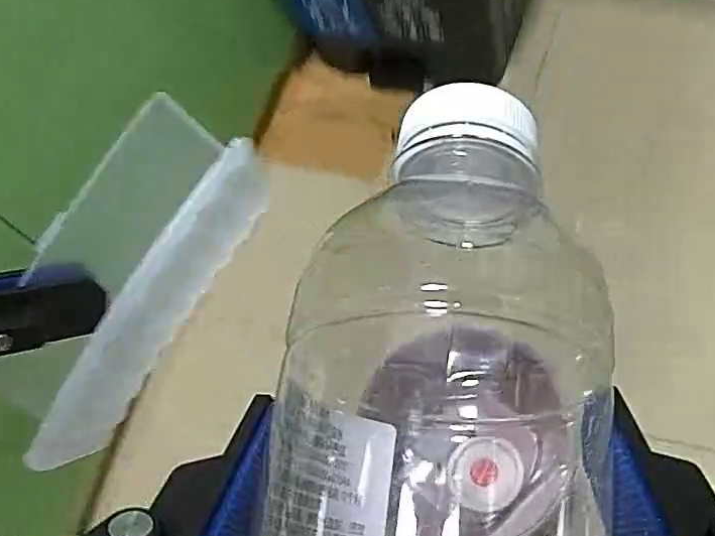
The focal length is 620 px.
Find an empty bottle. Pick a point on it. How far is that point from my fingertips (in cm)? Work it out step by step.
Where the fingertips would meet: pixel (435, 424), depth ≈ 12.9 cm
Empty bottle: pixel (433, 457), depth ≈ 7.9 cm
Forward = object depth − fingertip depth = 7.9 − 12.9 = -5.0 cm
Right of the fingertips ≈ -0.1 cm
Down from the fingertips ≈ -1.0 cm
Distance = √(forward² + right² + down²) = √((-5.0)² + (-0.1)² + (-1.0)²) = 5.1 cm
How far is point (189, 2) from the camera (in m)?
0.842
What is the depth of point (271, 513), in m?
0.084
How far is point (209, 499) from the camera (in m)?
0.083
